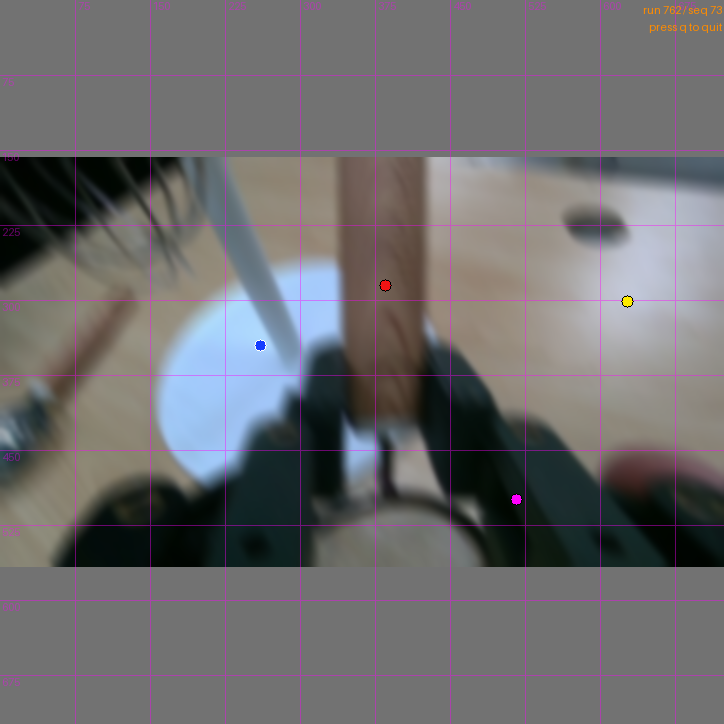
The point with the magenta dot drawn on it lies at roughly 61 mm from the camera.
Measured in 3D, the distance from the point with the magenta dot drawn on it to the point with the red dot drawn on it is 55 mm.
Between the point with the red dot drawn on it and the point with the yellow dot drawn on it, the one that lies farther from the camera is the point with the yellow dot drawn on it.
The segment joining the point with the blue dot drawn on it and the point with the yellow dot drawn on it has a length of 280 mm.
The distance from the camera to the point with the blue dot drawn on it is 290 mm.
